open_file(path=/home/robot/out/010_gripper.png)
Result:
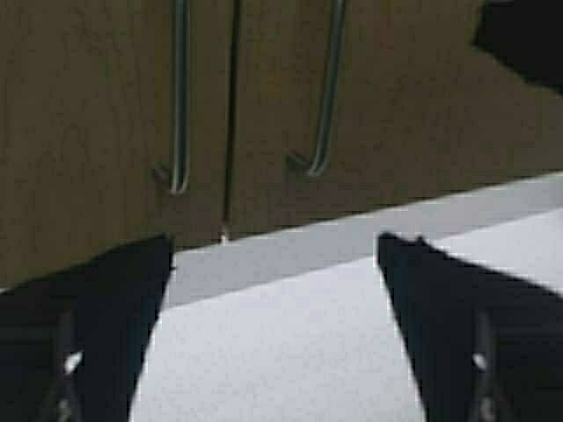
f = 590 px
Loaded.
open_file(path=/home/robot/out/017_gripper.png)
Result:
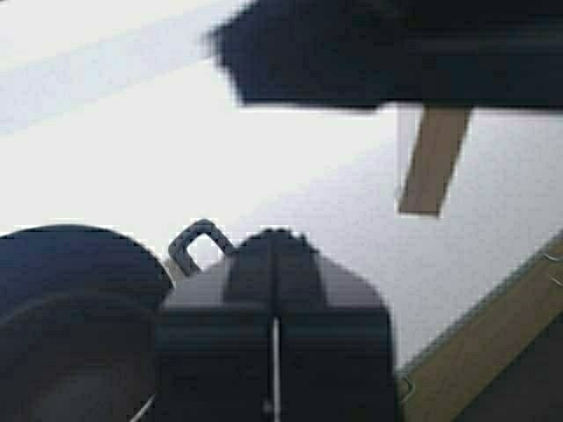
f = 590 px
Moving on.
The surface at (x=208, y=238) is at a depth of 61 cm.
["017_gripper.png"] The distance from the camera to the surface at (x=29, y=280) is 51 cm.
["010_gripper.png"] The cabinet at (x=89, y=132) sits 25 cm from the camera.
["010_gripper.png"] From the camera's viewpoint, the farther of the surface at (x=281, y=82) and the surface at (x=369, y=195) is the surface at (x=369, y=195).
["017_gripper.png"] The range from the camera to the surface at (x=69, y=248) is 51 cm.
